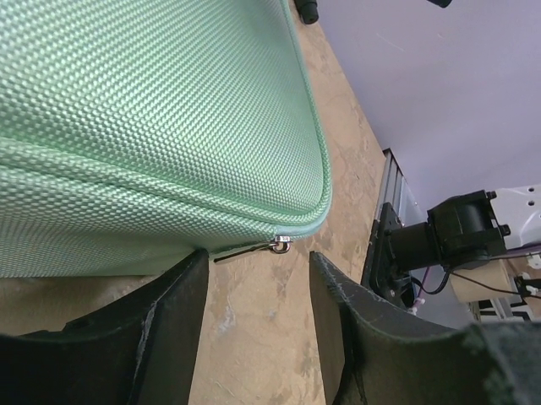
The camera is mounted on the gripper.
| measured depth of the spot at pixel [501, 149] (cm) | 64.5 |
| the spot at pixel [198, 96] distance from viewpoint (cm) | 10.5 |
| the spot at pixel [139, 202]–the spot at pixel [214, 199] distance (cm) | 2.3 |
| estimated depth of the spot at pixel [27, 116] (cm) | 6.9 |
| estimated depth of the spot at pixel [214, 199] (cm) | 10.4 |
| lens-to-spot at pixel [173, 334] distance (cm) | 9.4 |
